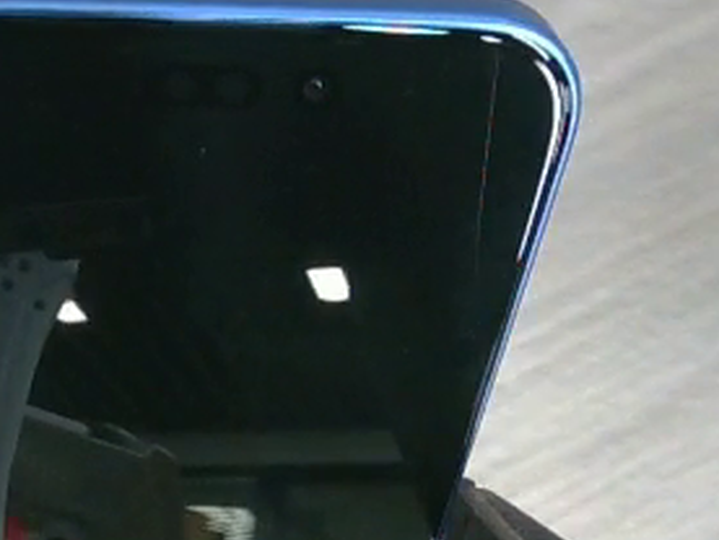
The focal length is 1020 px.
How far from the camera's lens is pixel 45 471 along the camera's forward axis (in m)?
0.13

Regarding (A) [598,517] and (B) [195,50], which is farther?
(A) [598,517]

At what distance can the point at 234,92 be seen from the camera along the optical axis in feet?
0.35

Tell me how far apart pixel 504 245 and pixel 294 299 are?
25mm

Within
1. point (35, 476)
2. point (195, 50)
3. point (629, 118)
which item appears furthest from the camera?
point (629, 118)

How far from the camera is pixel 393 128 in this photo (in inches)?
4.34

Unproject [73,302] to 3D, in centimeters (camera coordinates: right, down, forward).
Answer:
(-3.3, 0.4, 11.5)

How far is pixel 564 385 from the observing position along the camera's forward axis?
290mm

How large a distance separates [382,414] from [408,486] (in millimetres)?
15

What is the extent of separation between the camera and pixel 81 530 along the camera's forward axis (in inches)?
5.36

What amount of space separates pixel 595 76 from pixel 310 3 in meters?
0.17

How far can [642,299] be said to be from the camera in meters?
0.29

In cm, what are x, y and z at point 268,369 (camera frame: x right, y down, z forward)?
(-1.1, 1.3, 12.6)

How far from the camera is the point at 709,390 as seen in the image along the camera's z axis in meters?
0.31

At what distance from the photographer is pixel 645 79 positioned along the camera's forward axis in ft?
0.88

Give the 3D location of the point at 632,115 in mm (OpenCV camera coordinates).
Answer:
(67, -38, 270)

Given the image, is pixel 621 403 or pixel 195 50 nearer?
pixel 195 50

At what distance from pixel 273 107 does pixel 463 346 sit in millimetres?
40

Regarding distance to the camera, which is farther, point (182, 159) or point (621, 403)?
point (621, 403)

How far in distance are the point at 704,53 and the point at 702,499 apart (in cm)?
13.7

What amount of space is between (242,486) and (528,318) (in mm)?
154

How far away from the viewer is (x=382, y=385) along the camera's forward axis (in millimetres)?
131

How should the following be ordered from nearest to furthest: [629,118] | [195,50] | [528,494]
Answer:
[195,50]
[629,118]
[528,494]
